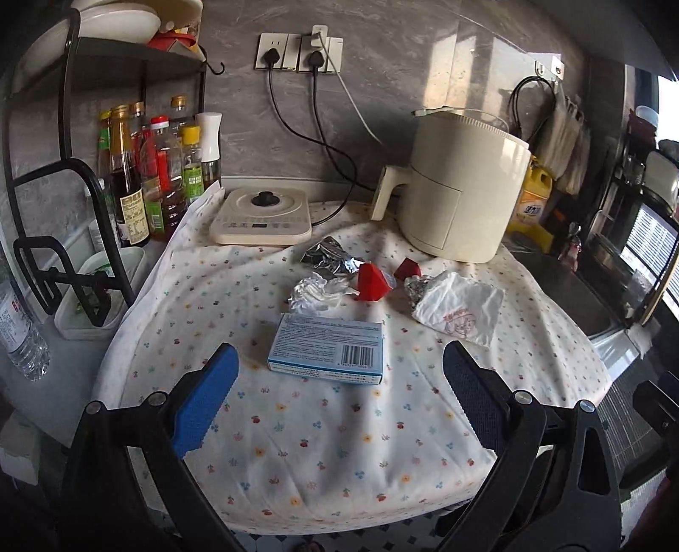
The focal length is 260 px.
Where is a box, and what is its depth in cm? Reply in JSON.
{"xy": [335, 349], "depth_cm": 23.3}
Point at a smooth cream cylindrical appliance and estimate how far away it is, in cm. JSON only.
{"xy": [463, 179], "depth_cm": 35.8}
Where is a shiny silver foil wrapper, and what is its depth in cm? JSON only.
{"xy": [326, 257], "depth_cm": 37.1}
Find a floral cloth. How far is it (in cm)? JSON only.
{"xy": [296, 455], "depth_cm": 16.9}
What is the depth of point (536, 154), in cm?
53.4
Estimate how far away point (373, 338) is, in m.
0.245
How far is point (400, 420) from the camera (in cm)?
20.6
